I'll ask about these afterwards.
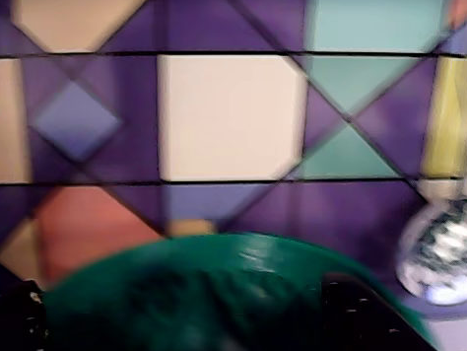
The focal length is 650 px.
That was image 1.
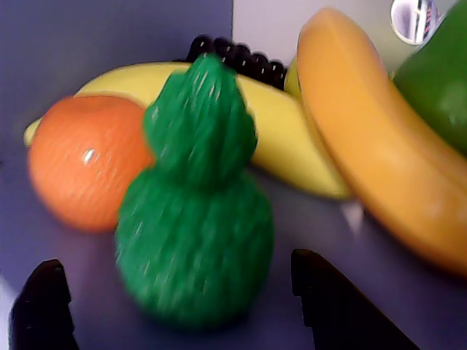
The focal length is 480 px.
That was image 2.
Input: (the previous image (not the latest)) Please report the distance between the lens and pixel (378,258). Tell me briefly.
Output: 0.341 meters or so.
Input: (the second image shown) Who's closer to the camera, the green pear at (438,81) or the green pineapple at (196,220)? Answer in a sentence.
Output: The green pineapple is nearer.
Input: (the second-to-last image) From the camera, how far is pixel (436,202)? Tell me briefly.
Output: Around 0.327 meters.
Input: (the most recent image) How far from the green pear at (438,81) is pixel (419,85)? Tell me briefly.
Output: Around 0.009 meters.
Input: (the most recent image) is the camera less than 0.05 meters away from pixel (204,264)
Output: No
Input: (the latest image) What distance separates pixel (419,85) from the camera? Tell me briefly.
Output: Around 0.194 meters.
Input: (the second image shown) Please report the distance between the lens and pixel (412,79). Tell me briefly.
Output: Estimated at 0.199 meters.
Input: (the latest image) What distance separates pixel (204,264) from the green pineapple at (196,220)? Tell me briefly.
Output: roughly 0.011 meters
